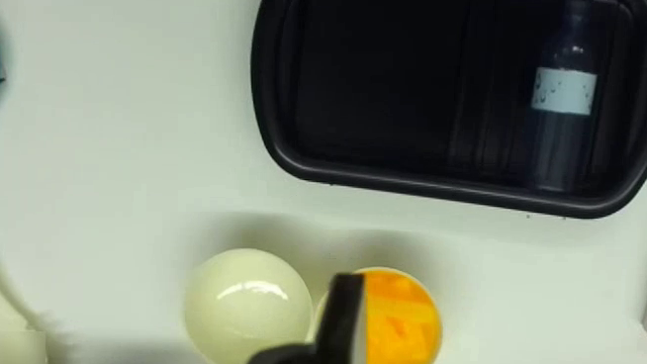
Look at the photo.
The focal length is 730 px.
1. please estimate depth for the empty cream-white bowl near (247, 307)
19.4 inches
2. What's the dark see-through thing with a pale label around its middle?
It's a bottle.
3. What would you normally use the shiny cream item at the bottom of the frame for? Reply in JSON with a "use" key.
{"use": "holding food"}
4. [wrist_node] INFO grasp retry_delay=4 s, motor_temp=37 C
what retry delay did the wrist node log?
4 s
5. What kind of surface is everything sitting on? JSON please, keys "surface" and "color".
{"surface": "smooth flat tabletop", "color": "white"}
